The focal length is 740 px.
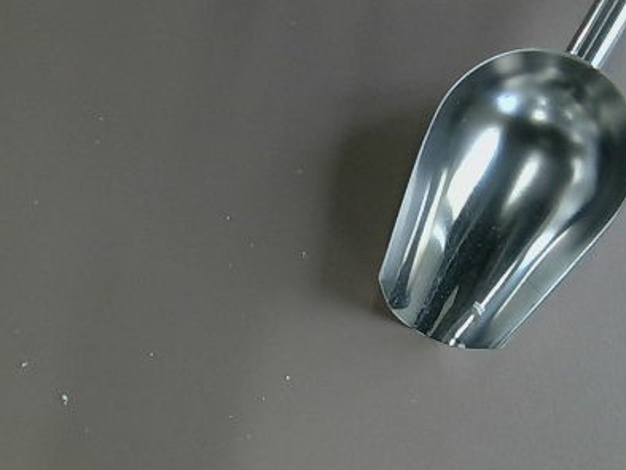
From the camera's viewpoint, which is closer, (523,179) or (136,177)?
(523,179)

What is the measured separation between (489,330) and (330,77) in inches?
6.00

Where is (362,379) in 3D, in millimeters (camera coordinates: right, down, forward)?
(25, 74, 372)

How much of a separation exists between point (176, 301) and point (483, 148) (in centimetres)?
17.2

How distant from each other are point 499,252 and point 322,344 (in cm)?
10.0

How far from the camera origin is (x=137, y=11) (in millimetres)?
392

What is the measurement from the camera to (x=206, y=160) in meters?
0.39

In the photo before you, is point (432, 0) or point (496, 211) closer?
point (496, 211)

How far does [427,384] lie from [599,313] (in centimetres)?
9.6

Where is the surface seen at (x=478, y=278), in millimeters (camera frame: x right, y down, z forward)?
(81, 21, 355)

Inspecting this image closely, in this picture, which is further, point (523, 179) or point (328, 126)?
point (328, 126)

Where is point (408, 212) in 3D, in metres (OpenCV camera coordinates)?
(0.046, -0.011, 0.352)

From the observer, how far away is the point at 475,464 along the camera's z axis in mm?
366

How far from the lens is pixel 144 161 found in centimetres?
38.6

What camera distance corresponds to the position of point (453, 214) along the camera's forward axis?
35.8 centimetres

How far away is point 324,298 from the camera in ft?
1.23

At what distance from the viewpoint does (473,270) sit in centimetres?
35.6

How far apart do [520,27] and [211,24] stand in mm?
160

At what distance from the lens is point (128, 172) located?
386 millimetres

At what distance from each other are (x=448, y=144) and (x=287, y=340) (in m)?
0.13

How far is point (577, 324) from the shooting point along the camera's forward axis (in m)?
0.37
